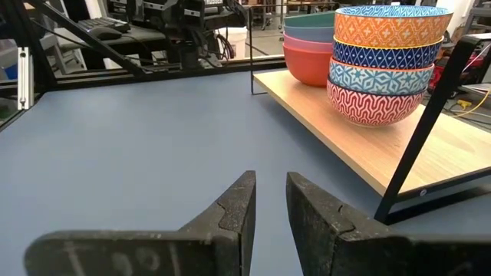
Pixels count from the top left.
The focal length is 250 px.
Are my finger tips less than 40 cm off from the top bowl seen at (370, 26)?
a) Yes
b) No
a
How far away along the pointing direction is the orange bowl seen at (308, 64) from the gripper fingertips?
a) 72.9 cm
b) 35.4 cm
b
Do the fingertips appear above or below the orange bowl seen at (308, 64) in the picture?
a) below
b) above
a
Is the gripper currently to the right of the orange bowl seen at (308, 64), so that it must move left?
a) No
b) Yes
a
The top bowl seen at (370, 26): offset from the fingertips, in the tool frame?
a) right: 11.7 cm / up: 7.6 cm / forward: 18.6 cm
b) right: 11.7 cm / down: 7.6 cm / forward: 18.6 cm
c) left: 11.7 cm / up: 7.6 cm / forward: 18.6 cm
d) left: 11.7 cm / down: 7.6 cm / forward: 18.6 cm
a
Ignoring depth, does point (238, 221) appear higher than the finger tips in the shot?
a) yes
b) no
b
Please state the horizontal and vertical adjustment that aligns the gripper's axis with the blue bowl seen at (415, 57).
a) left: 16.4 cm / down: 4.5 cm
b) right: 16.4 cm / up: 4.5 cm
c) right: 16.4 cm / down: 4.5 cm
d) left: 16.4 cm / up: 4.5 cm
b
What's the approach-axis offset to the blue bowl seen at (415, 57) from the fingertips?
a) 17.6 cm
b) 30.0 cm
a
